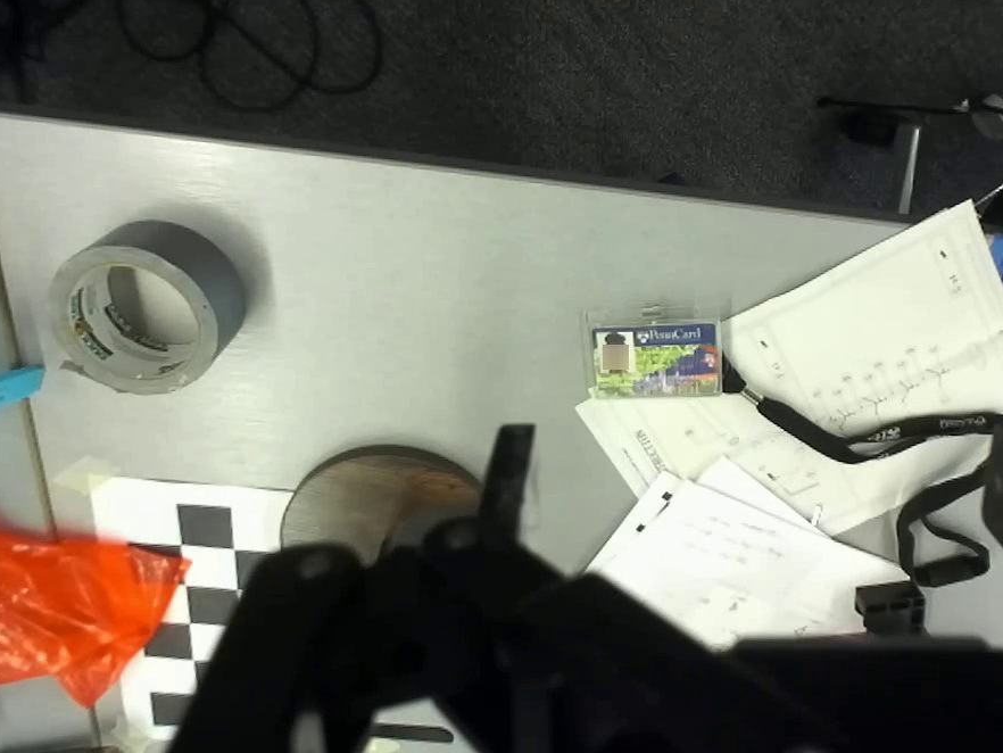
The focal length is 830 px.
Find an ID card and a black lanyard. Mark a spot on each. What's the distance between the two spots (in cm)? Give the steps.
ID card: at (662, 361), depth ~ 57.7 cm
Black lanyard: at (945, 428), depth ~ 60.2 cm
Gap across the image ~ 21.2 cm
Depth gap = 60.2 - 57.7 = 2.5 cm
Total distance = sqrt(gap across the image**2 + depth gap**2) = sqrt(21.2**2 + 2.5**2) = 21.3 cm
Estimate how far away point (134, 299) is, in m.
0.56
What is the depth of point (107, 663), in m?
0.67
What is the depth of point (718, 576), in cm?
66.7
